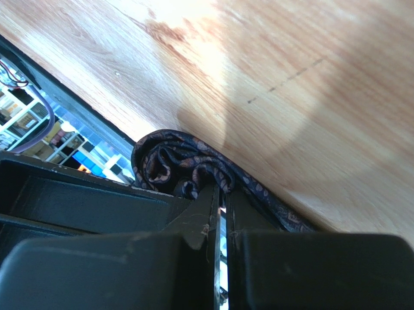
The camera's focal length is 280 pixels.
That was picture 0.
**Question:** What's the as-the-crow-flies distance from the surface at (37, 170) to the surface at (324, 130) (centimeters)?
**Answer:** ~11.5 cm

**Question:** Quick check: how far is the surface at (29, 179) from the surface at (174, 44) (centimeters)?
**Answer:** ~9.2 cm

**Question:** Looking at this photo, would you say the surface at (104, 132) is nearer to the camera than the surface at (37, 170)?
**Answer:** no

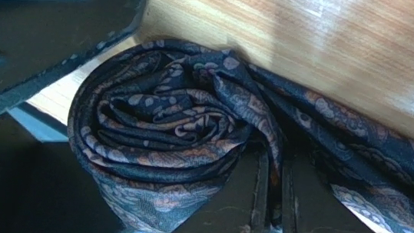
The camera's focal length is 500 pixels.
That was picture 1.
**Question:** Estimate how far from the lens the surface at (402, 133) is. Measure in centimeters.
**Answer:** ~11.6 cm

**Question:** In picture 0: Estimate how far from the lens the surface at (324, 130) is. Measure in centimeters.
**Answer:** ~6.4 cm

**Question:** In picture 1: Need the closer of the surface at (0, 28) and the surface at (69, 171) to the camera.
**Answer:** the surface at (0, 28)

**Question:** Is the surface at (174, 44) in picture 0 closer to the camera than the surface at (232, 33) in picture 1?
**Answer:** yes

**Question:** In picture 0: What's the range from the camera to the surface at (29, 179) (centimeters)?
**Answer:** ~12.5 cm

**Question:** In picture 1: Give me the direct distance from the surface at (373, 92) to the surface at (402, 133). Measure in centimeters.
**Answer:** ~1.5 cm

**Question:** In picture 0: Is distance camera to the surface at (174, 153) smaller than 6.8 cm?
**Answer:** no

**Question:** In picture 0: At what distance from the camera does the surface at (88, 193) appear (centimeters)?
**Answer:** ~12.3 cm

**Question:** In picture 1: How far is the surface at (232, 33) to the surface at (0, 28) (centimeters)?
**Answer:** ~5.9 cm

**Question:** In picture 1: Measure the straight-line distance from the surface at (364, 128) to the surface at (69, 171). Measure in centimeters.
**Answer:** ~14.1 cm

